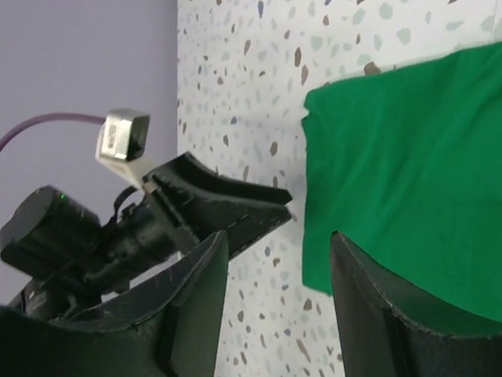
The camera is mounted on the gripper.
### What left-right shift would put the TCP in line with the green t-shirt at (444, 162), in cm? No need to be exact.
Approximately 12 centimeters to the right.

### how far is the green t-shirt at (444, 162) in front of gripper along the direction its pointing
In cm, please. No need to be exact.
Still 11 centimeters.

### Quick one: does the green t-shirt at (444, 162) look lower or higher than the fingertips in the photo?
In the photo, the green t-shirt at (444, 162) appears higher than the fingertips.

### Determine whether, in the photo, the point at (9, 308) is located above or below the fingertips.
The point at (9, 308) appears below the fingertips in the photo.

